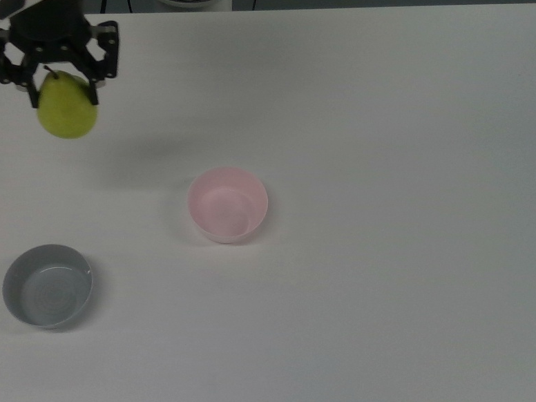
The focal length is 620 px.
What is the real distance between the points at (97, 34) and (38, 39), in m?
0.069
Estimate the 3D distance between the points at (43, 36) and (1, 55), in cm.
7.6
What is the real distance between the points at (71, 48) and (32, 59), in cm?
4.4
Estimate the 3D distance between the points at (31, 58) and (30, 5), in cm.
8.6
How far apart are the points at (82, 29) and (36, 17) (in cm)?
6.2
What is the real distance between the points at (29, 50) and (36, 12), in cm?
7.6
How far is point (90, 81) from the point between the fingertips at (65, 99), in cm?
4.9
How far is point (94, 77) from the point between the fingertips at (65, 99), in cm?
6.2
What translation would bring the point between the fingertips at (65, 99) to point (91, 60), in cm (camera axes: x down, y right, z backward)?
-3.6, 3.9, 3.7
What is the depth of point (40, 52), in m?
0.639
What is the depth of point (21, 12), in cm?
57.7
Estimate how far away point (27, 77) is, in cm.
67.5
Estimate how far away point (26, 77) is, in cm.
67.5
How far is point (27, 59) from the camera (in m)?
0.667
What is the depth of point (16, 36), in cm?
62.7
